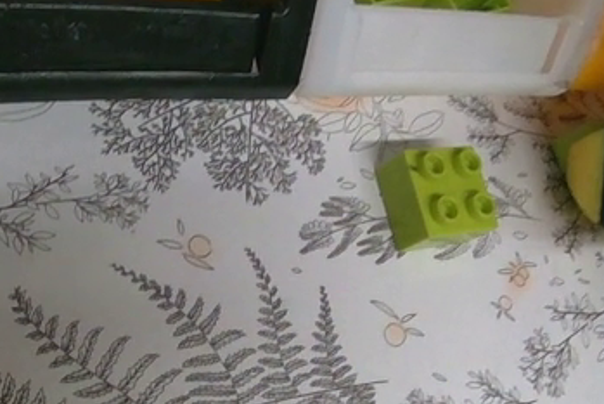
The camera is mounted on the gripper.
Q1. Would the light green lego near x=436, y=198 survive a crop that discards the right half of the image?
A1. no

Q2. Would the light green lego near x=436, y=198 be cut away before the middle if you cropped the photo bit by bit from its left side?
A2. no

